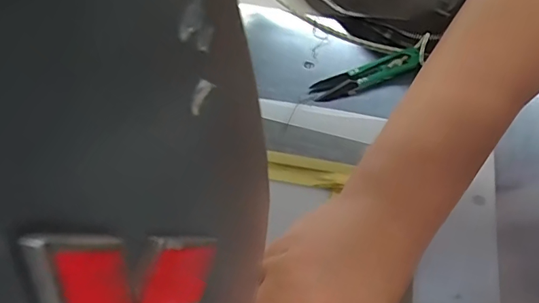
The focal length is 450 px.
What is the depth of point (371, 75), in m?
0.390
